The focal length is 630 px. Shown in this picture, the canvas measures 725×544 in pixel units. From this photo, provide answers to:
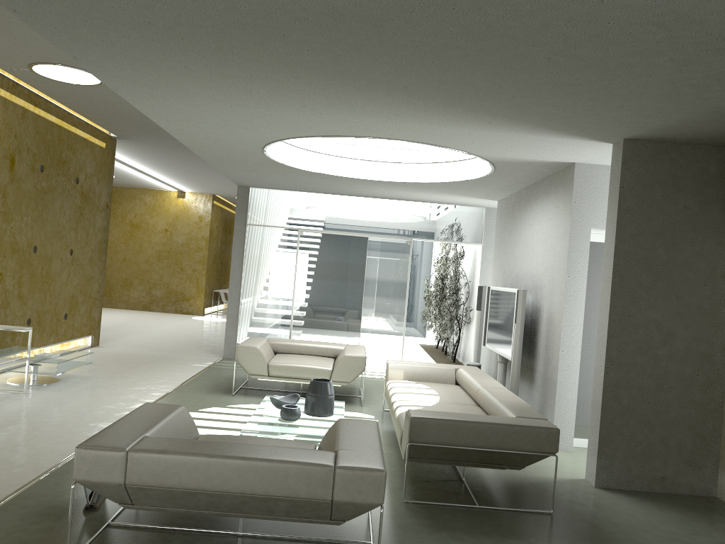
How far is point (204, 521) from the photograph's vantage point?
11.8 ft

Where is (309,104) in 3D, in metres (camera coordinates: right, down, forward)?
(-0.39, -1.23, 4.63)

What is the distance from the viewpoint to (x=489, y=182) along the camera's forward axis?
24.5ft

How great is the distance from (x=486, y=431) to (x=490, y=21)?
257 centimetres

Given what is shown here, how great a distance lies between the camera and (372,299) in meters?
9.80

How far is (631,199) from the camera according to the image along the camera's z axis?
15.9 ft

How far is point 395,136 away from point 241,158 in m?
2.47

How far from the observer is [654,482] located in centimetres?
485

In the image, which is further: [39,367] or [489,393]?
[39,367]

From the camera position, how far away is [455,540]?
3.63 m

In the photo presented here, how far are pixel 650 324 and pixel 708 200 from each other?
1.06 meters

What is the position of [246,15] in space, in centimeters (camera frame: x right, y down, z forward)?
(-57, -125, 308)

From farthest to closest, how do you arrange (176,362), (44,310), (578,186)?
1. (176,362)
2. (44,310)
3. (578,186)

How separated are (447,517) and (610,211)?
268 cm

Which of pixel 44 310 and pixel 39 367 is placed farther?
pixel 44 310

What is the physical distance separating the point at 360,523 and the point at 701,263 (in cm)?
326

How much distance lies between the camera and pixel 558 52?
321cm

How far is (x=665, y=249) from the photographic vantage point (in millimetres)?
4855

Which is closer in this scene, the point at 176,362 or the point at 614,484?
the point at 614,484

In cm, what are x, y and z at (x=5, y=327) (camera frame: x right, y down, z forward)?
(-354, 55, 622)

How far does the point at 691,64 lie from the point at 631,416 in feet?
9.03

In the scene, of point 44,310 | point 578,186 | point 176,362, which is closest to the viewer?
point 578,186

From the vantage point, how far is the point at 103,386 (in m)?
6.99
